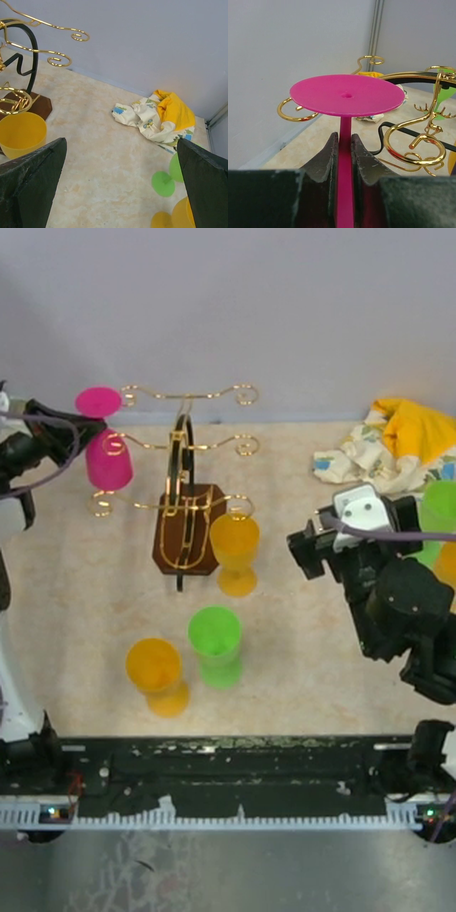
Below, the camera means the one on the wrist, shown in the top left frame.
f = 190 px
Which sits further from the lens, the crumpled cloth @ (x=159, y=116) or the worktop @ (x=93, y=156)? The crumpled cloth, it's more distant.
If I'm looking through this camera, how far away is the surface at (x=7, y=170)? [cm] Depth: 8.3 cm.
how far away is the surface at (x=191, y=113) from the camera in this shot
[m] About 0.688 m.
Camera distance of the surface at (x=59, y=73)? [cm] It's 71.5 cm away.
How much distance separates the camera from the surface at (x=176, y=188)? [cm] Roughly 53.6 cm.
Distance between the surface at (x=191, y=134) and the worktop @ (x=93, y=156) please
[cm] I get 34.8 cm.
